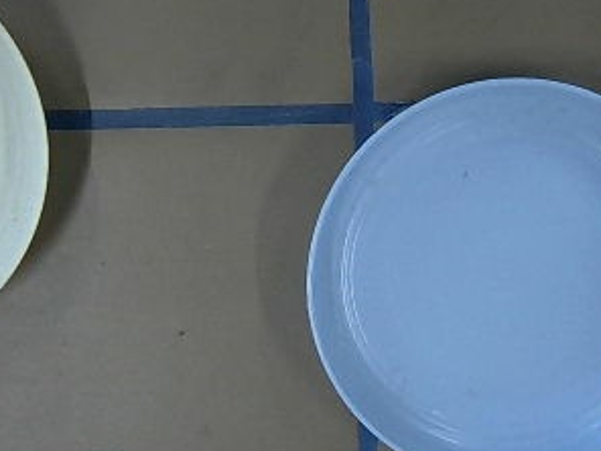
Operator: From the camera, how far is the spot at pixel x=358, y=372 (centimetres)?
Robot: About 48.5 centimetres from the camera.
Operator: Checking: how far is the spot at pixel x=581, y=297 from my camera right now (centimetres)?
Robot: About 48.0 centimetres from the camera.
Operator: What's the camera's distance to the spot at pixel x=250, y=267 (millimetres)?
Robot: Depth: 485 millimetres.
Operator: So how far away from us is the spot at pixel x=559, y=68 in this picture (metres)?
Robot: Maybe 0.464 metres.
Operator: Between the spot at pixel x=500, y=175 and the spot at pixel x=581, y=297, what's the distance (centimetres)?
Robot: Best guess: 7.5 centimetres.
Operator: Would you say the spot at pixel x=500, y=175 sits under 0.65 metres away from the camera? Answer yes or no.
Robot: Yes.
